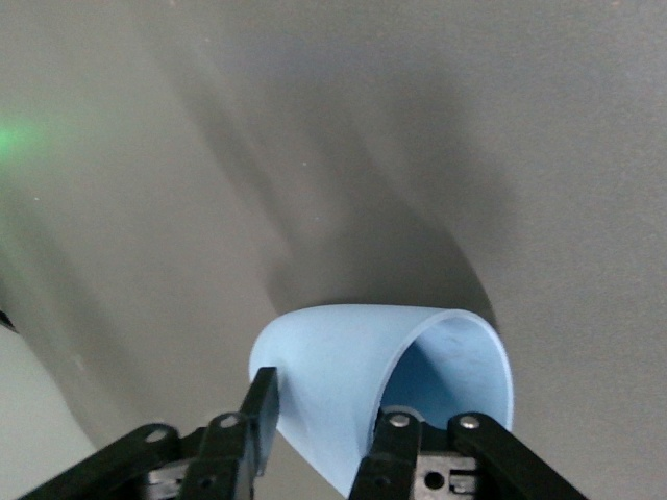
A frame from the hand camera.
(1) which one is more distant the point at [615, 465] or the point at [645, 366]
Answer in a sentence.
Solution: The point at [615, 465] is further.
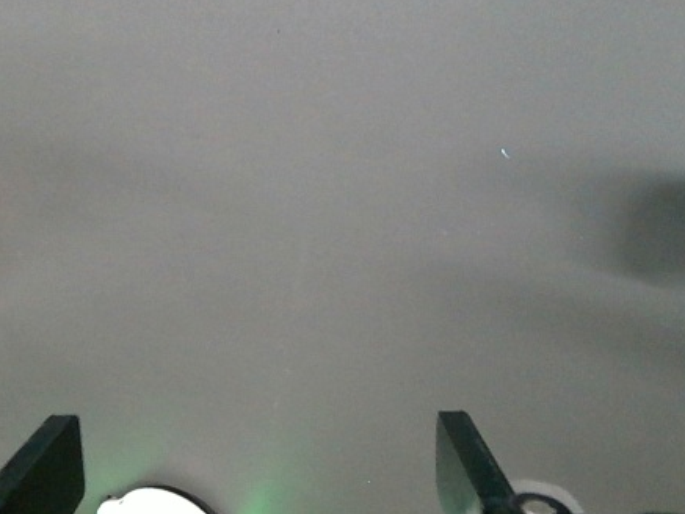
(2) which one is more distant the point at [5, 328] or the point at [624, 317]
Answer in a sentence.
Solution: The point at [5, 328] is further.
